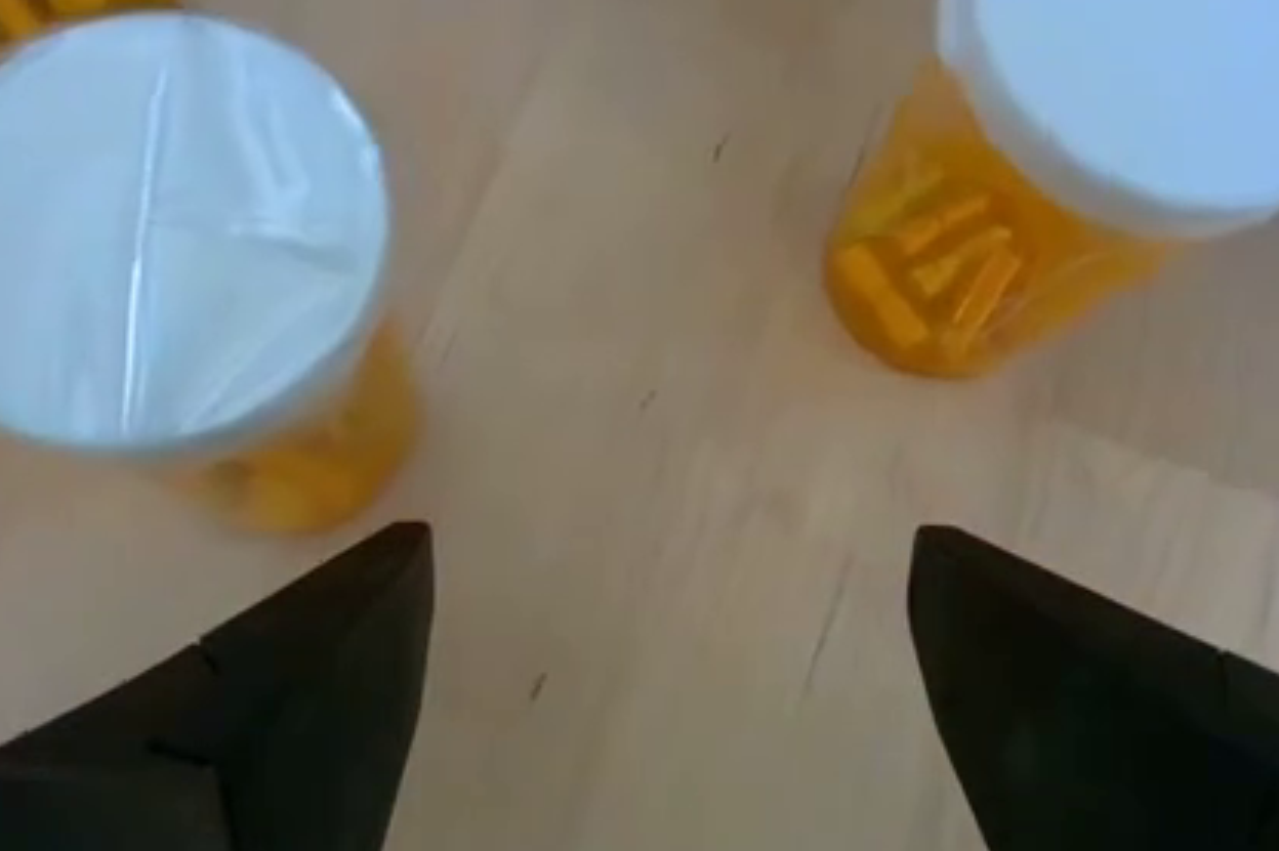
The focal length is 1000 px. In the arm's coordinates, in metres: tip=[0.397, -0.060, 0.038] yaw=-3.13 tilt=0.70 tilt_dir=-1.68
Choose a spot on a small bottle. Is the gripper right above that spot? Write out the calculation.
Small bottle: pixel (1139, 99)
Going straight down, the gripper lands at: (615, 638)
Offset right in the image: about 0.046 m
Offset up in the image: about 0.045 m
Image right, in the arm's axes = (cos(yaw), sin(yaw)) = (cos(-3.13), sin(-3.13)) = (-1.000, -0.012)
Image up, in the arm's axes = (-sin(yaw), cos(yaw)) = (0.012, -1.000)
Move = offset right * image right + offset up * image up = 0.046 * (-1.000, -0.012) + 0.045 * (0.012, -1.000) = (-0.045, -0.046) m
New position = tip + move = (0.397, -0.060) + (-0.045, -0.046) = (0.352, -0.106) m
Distance to move = sqrt((-0.045)^2 + (-0.046)^2) = 0.064 m
Lined up (within 0.02 m)? 0.064 >= 0.02, so no
